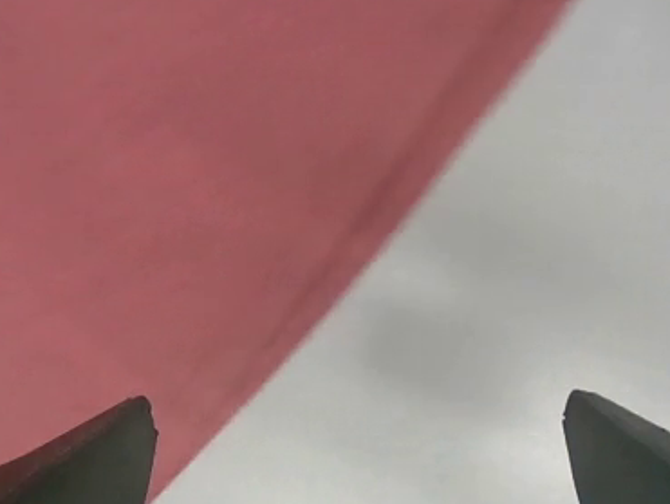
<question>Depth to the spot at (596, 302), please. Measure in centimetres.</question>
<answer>32.6 centimeters</answer>
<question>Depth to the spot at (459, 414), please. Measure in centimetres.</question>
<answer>33.2 centimeters</answer>
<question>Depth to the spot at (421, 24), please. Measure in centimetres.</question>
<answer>35.2 centimeters</answer>
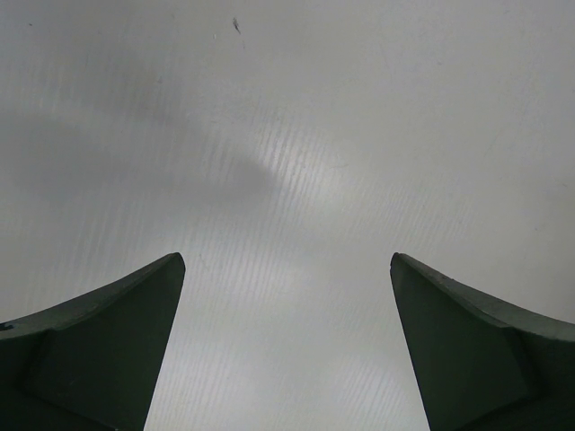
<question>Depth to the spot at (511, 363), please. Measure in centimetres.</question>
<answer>6.9 centimeters</answer>
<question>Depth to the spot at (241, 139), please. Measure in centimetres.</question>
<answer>20.5 centimeters</answer>
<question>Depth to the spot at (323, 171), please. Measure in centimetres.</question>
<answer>22.5 centimeters</answer>
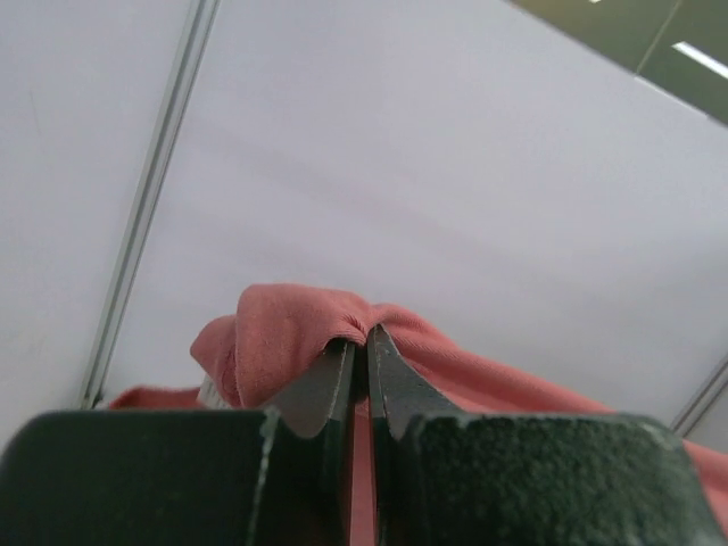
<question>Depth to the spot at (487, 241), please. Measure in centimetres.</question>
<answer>82.7 centimeters</answer>
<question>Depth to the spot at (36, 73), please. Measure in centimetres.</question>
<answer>41.5 centimeters</answer>
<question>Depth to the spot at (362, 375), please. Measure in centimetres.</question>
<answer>11.7 centimeters</answer>
